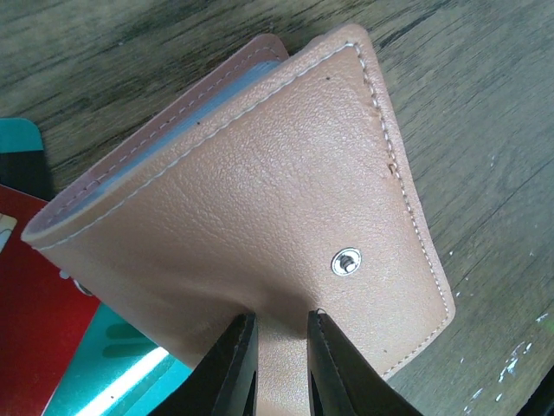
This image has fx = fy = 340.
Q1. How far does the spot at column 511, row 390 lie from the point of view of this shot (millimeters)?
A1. roughly 244 mm

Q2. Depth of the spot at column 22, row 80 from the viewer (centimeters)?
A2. roughly 6.8 cm

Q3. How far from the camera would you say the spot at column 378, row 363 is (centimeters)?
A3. roughly 11.4 cm

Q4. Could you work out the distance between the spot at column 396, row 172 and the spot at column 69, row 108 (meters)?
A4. roughly 0.079 m

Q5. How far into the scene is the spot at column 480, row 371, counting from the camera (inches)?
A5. roughly 8.3 in

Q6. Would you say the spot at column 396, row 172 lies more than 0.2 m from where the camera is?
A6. no

